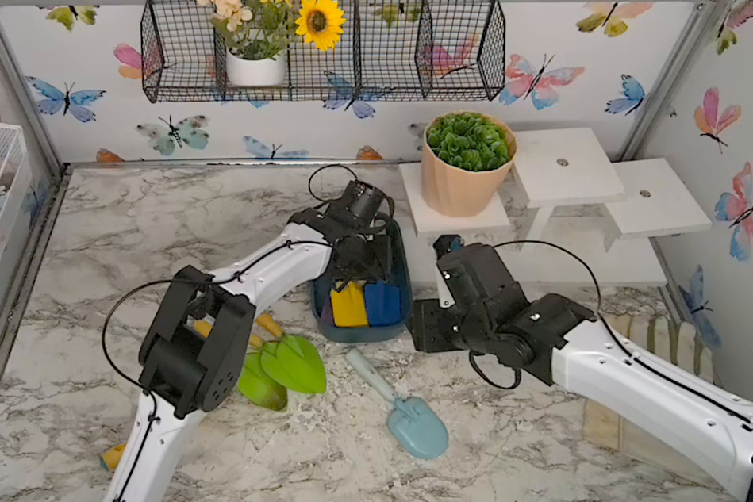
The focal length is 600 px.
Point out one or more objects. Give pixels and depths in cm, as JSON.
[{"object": "white pot with flowers", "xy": [266, 11], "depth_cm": 87.4}, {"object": "terracotta pot green plant", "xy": [468, 155], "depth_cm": 85.2}]
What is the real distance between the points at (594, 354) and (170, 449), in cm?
42.5
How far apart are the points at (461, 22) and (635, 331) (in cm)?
57.7
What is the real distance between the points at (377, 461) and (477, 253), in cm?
38.5
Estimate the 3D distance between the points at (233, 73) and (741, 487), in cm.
79.6
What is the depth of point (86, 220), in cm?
115.5
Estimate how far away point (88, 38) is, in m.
1.027
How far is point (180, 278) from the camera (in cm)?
61.3
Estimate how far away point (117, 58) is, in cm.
107.6
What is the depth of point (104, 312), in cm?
102.0
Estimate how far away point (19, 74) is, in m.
1.078
